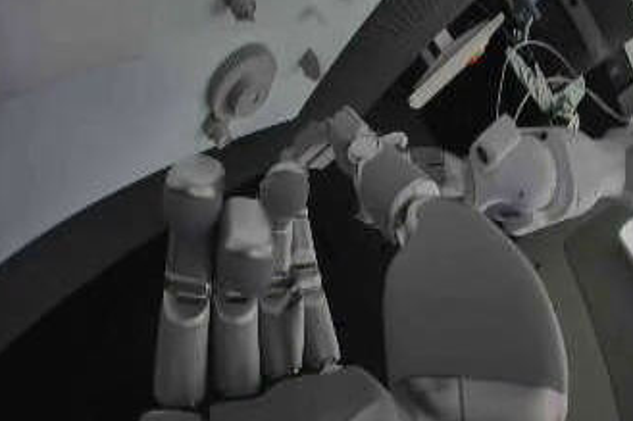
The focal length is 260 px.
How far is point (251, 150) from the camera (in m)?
0.34
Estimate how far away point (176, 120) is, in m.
0.17
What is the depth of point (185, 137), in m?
0.19
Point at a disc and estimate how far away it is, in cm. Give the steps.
Position in the image: (241, 77)
Edge pixels: (224, 118), (259, 47)
Size in the image = sqrt((259 - 224)^2 + (118 - 47)^2) = 79 px
Actual size ≈ 5.3 cm
Distance from the camera = focal length * actual size / size in the image = 260 * 5.3 / 79 = 17.4 cm
